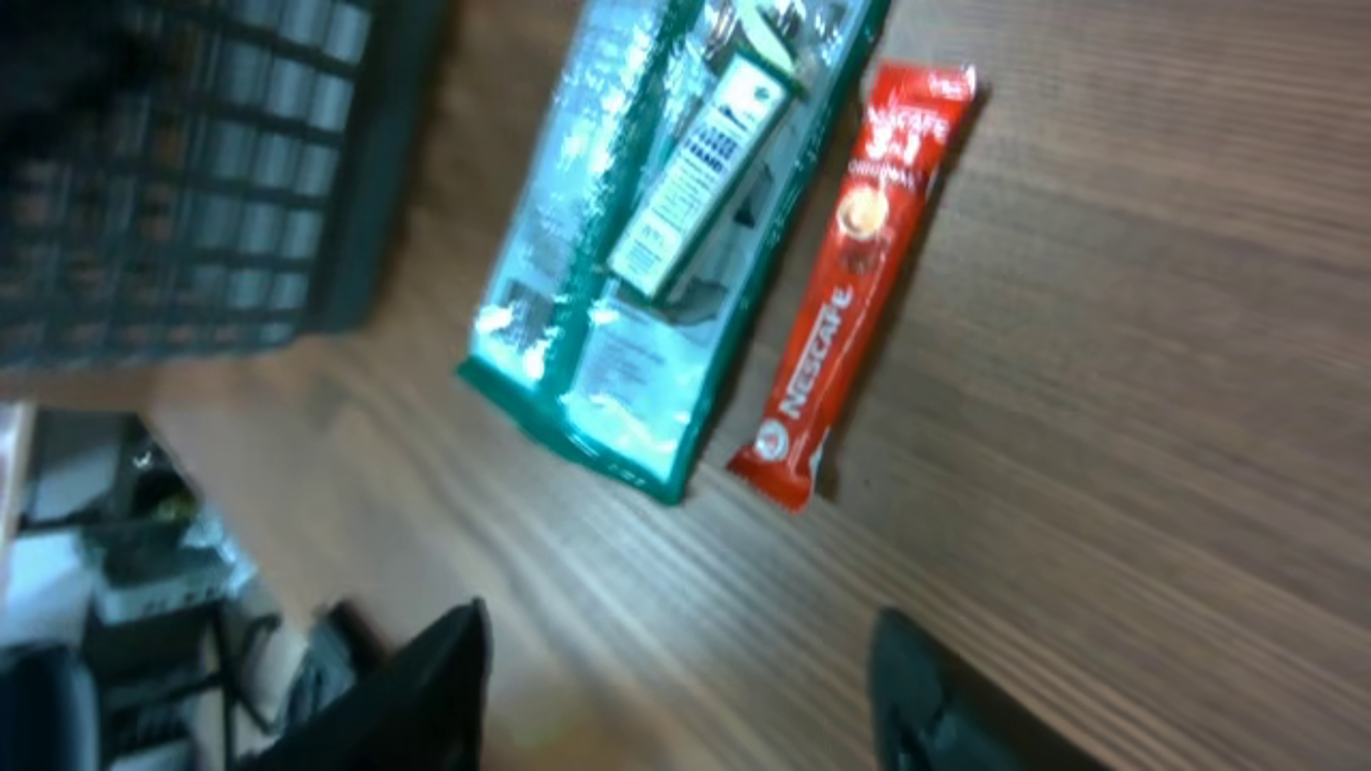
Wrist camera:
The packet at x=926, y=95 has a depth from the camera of 0.222 m.
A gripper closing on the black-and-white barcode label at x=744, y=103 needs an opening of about 0.023 m.
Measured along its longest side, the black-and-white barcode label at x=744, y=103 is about 0.084 m.
